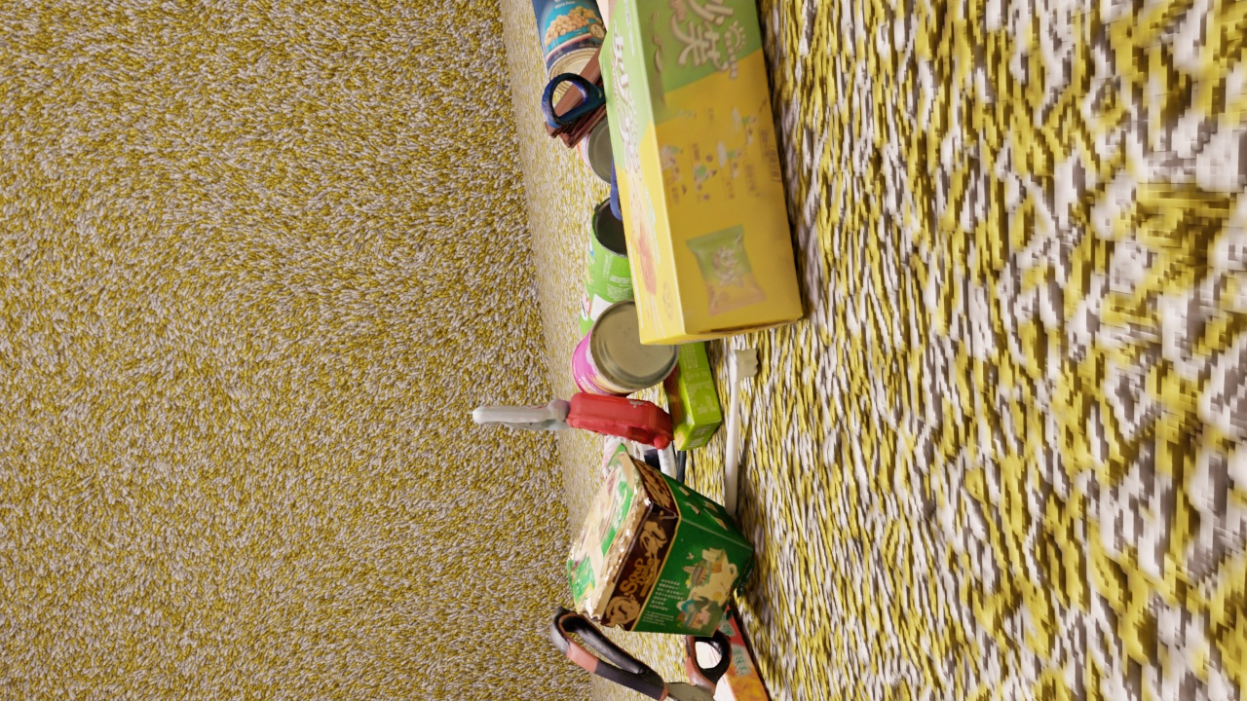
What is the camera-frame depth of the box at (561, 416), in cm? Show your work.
Edges: (474, 409), (673, 437)
True span across the line of sight ≈ 18.2 cm
Span in pixels = √((673 - 474)² + (437 - 409)²) = 201 px
Focal length ≈ 890 px
Distance from the camera = focal length × true span / span in pixels = 890 × 18.2 / 201 = 80.6 cm
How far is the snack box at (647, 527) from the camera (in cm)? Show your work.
Edges: (585, 518), (730, 600)
True span across the line of sight ≈ 12.9 cm
Span in pixels = √((730 - 585)² + (600 - 518)²) = 167 px
Distance from the camera = focal length × true span / span in pixels = 890 × 12.9 / 167 = 68.7 cm
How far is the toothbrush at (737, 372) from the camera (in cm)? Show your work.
Edges: (739, 349), (734, 515)
True span across the line of sight ≈ 11.9 cm
Span in pixels = √((739 - 734)² + (515 - 349)²) = 166 px
Distance from the camera = focal length × true span / span in pixels = 890 × 11.9 / 166 = 63.8 cm
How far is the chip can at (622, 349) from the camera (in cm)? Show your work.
Edges: (572, 355), (678, 355)
True span across the line of sight ≈ 9.1 cm
Span in pixels = 678 - 572 = 106 px
Distance from the camera = focal length × true span / span in pixels = 890 × 9.1 / 106 = 76.4 cm
